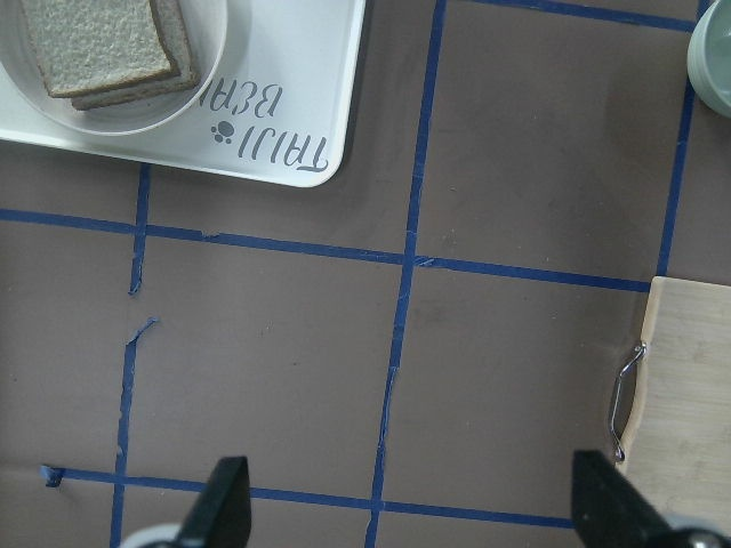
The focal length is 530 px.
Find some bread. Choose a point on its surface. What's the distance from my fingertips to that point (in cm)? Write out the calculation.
Where the fingertips would meet: pixel (406, 465), depth ≈ 16.0 cm
Bread: pixel (90, 40), depth ≈ 41.9 cm
Ahead = object depth − fingertip depth = 41.9 − 16.0 = 25.9 cm
Right of the fingertips ≈ -23.1 cm
Down from the fingertips ≈ -24.3 cm
Straight-line distance = √(ahead² + right² + down²) = √(25.9² + (-23.1)² + (-24.3)²) = 42.4 cm
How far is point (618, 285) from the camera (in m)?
0.49
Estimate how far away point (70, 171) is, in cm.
47.1
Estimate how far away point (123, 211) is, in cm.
47.4
